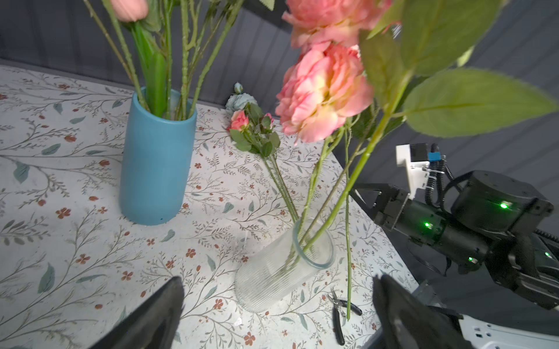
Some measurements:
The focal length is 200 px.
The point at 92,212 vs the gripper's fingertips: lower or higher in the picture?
higher

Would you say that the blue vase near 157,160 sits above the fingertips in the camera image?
yes

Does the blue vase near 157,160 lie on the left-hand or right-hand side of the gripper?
left

